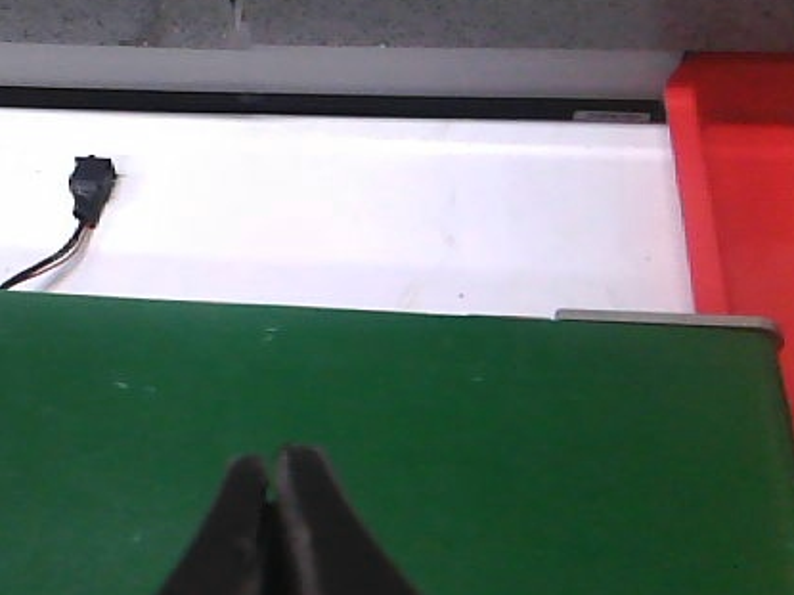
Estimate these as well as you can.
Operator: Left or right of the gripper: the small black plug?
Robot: Left.
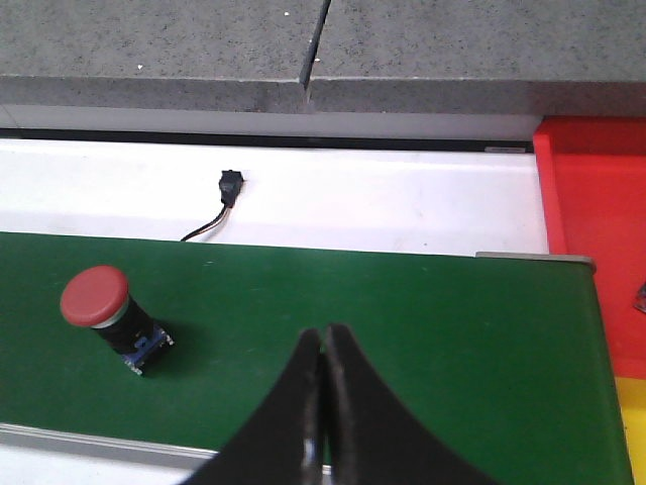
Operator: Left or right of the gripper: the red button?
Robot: Left.
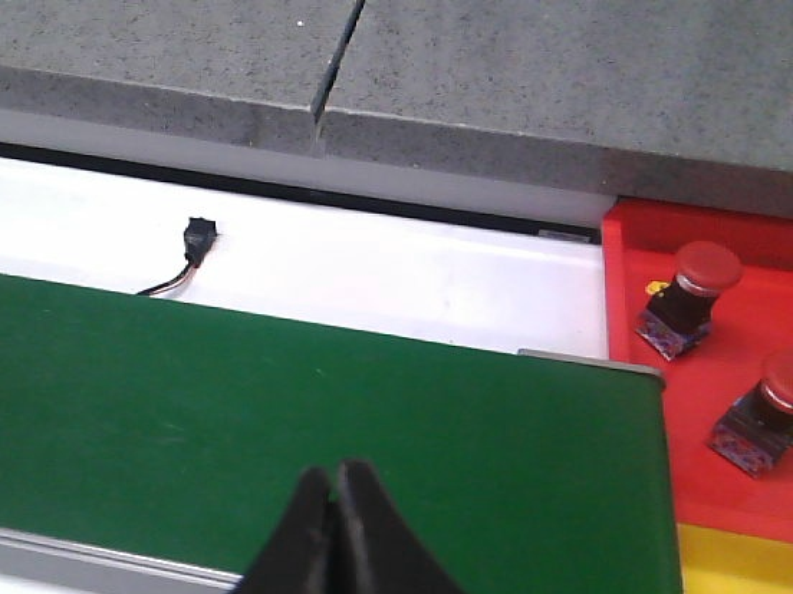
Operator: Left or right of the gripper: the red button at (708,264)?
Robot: Right.
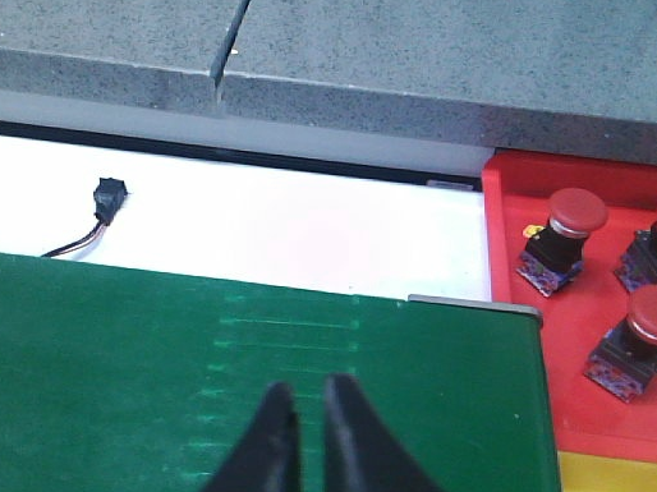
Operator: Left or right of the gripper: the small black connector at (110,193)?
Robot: Left.
